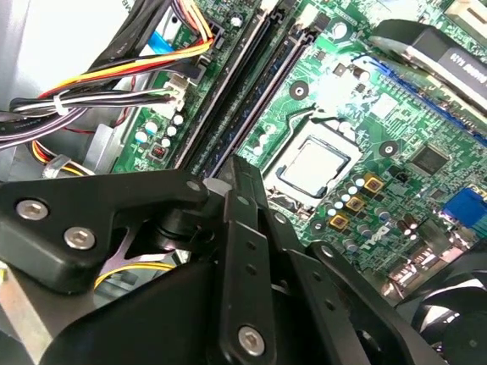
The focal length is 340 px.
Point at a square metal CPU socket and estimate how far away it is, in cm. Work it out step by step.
Pixel: (320, 157)
Edges: (283, 193), (341, 134)
Size in pixels = sqrt((341 - 283)**2 + (193 - 134)**2) = 83 px
Physical size ~ 5.5 cm
Distance = focal length * physical size / size in pixels = 340 * 5.5 / 83 = 22.5 cm
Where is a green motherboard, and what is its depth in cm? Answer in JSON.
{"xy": [382, 214], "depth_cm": 24.4}
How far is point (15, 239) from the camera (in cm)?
6.9
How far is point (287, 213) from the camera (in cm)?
25.5
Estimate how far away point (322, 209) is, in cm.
25.1
